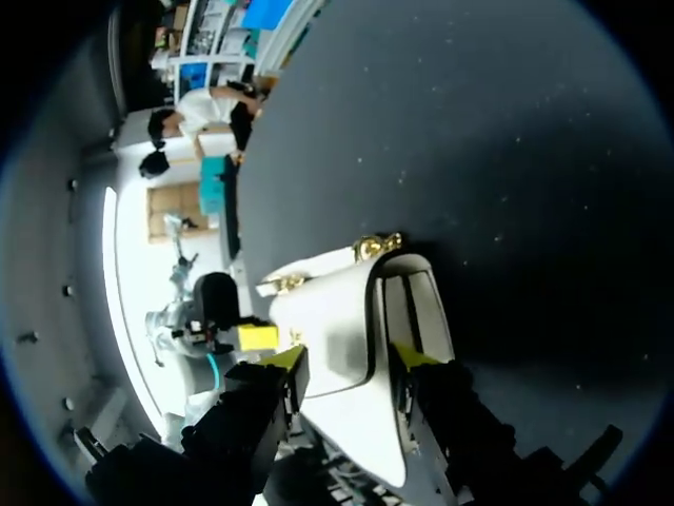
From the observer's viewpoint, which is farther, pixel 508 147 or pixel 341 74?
pixel 341 74

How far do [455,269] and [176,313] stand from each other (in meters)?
0.381

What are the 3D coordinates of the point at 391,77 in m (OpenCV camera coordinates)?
(0.030, -0.131, 0.116)

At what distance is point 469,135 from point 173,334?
37.0cm

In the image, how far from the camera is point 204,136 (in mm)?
2364

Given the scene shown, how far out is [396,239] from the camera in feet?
0.453

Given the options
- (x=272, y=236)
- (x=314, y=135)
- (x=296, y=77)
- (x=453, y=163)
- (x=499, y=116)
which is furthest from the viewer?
(x=272, y=236)

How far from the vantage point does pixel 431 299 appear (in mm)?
112

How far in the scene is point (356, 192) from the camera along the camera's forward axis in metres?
0.168

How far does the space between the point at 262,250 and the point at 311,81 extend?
33.4 centimetres

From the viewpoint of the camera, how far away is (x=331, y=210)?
20.3 cm

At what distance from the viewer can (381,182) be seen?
0.145 metres

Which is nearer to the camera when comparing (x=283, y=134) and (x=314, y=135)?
(x=314, y=135)

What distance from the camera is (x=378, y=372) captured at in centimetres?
9.5

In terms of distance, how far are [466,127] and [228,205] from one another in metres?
1.373

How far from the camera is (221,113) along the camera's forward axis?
51.51 inches

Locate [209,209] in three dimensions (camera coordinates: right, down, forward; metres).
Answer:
(-0.930, -0.355, 1.260)

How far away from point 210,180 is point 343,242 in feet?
4.440

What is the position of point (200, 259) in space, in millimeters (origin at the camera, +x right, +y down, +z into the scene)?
(-1992, -33, 2554)

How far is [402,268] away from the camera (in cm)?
11.4

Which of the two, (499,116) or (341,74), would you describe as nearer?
(499,116)

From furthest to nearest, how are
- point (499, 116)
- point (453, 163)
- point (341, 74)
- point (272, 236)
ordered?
point (272, 236) → point (341, 74) → point (453, 163) → point (499, 116)
